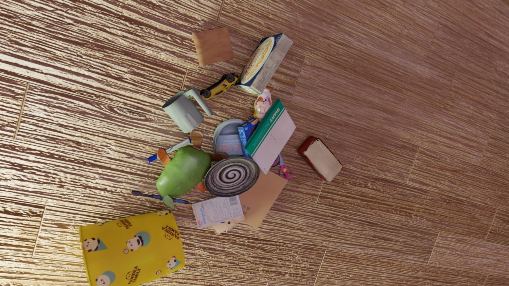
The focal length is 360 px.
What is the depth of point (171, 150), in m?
1.133
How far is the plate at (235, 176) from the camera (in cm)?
114.3
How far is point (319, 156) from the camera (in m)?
1.268
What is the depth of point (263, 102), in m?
1.164
